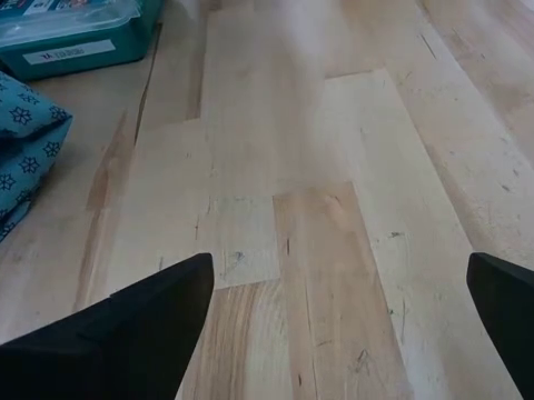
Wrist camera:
[request] Could you work out how far sideways the hand needs to shift to line up with the cloth located at (9,123)?
(1) 6.8 inches to the right (2) 6.8 inches to the left
[reply] (2) 6.8 inches to the left
[request] Compute the up-down displacement of the cloth located at (9,123) from the gripper's pointing axis in the gripper's own frame.
(1) 1.2 inches up (2) 1.2 inches down
[reply] (1) 1.2 inches up
[request] What's the approach-axis offset to the cloth located at (9,123) from the fingertips?
(1) 3.8 inches (2) 2.4 inches (3) 5.9 inches
[reply] (1) 3.8 inches
